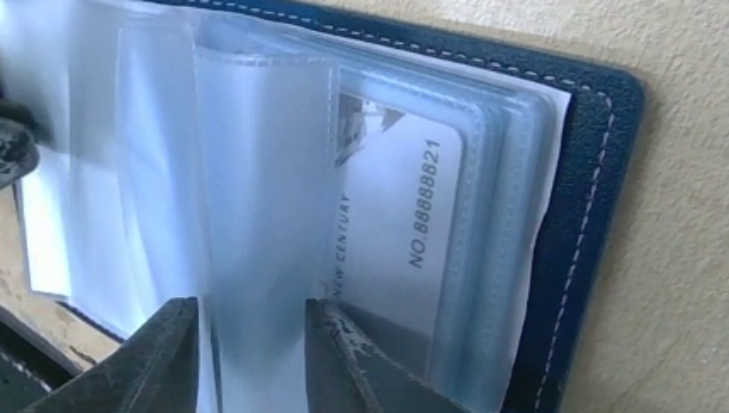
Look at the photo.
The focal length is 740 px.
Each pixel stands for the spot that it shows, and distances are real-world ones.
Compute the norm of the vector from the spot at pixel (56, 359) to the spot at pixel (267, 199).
roughly 16.3 cm

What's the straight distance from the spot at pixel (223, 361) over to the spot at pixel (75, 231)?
roughly 6.3 cm

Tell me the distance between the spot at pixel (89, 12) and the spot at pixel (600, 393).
roughly 13.2 cm

